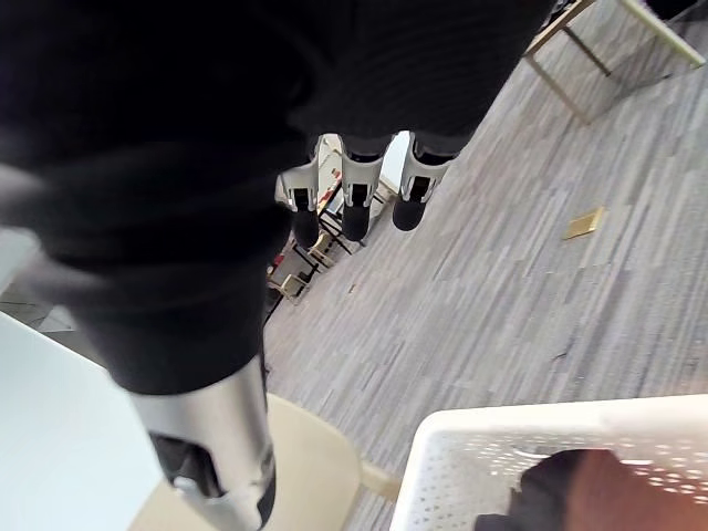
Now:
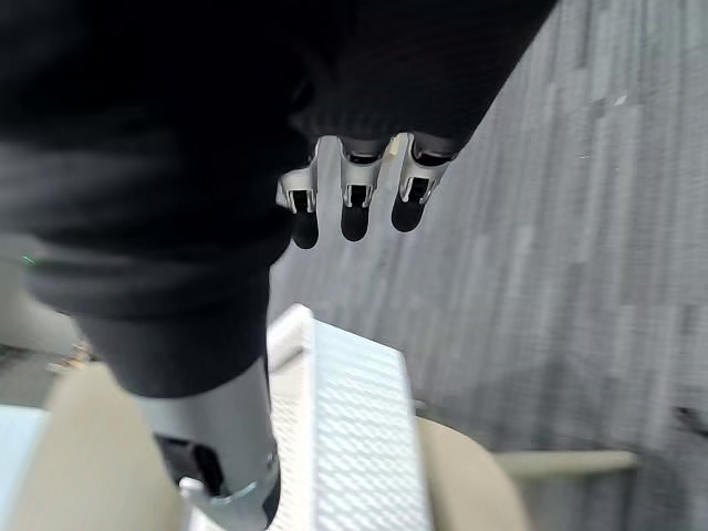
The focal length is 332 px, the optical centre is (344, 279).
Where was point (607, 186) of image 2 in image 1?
out of view
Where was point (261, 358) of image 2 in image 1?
on the gripper
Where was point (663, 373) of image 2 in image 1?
out of view
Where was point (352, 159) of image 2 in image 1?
on the gripper
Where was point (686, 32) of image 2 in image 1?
out of view
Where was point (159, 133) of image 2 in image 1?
on the gripper
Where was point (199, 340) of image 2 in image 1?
on the gripper
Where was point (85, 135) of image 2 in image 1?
on the gripper
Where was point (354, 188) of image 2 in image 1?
on the gripper
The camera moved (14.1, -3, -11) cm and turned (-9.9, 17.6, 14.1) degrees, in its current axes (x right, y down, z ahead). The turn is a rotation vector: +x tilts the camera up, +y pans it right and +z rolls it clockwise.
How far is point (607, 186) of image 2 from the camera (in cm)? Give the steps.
Match in image 1: out of view, so can't triangulate
Estimated depth ≈ 65.2 cm
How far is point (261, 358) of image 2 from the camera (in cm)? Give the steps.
Match in image 1: it moves with the camera, so can't triangulate
Estimated depth ≈ 6.6 cm
